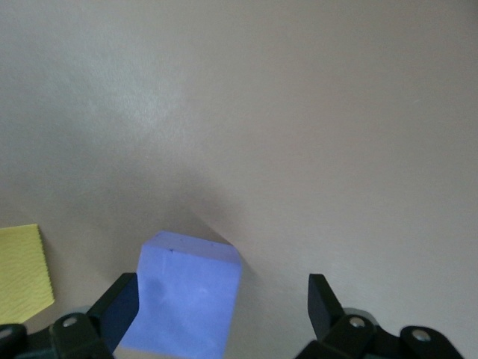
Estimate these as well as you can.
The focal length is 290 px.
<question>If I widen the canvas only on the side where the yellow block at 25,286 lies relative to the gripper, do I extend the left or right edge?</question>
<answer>Left</answer>
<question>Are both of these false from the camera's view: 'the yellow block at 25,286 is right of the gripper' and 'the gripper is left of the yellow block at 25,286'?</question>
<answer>Yes</answer>
